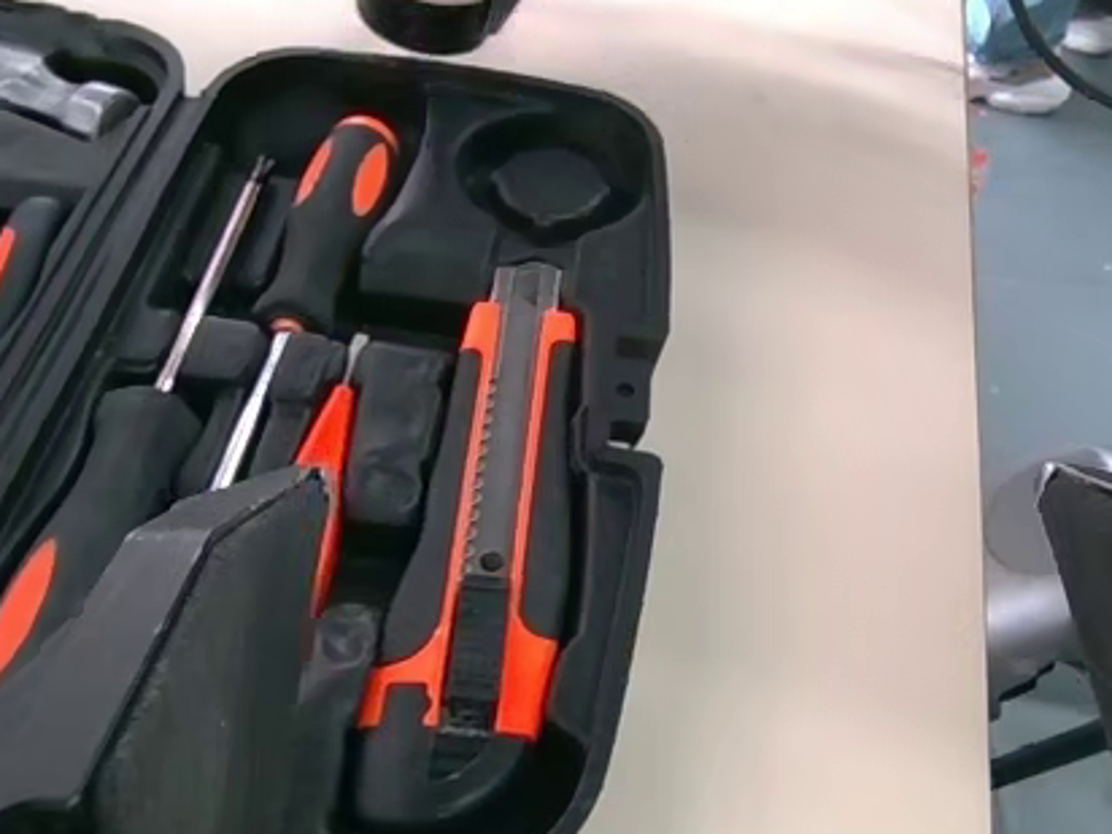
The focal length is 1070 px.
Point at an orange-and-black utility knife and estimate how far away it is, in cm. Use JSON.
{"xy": [454, 703], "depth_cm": 22.3}
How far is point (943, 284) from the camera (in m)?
0.339
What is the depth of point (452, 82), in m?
0.333
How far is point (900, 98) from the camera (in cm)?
39.3
